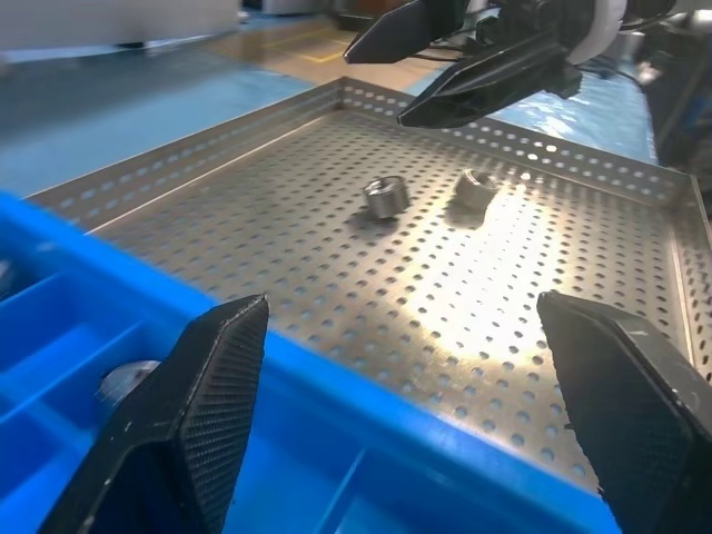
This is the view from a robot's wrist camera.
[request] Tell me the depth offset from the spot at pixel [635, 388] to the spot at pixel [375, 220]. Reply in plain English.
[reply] Seen from the camera, the spot at pixel [375, 220] lies further off than the spot at pixel [635, 388] by about 301 mm.
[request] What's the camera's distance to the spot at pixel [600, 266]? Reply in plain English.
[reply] From where the picture was taken, the spot at pixel [600, 266] is about 352 mm away.
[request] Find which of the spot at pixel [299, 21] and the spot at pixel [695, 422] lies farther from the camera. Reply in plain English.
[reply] Between the spot at pixel [695, 422] and the spot at pixel [299, 21], the one that lies farther from the camera is the spot at pixel [299, 21].
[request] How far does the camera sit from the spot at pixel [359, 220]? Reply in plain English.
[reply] The spot at pixel [359, 220] sits 367 mm from the camera.
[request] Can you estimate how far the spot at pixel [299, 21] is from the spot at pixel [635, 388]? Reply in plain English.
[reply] Between the spot at pixel [635, 388] and the spot at pixel [299, 21], the distance is 1075 mm.
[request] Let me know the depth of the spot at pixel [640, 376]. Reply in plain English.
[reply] The spot at pixel [640, 376] is at a depth of 68 mm.
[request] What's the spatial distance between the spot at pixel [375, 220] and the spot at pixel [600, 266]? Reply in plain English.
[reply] Straight-line distance, the spot at pixel [375, 220] to the spot at pixel [600, 266]: 186 mm.
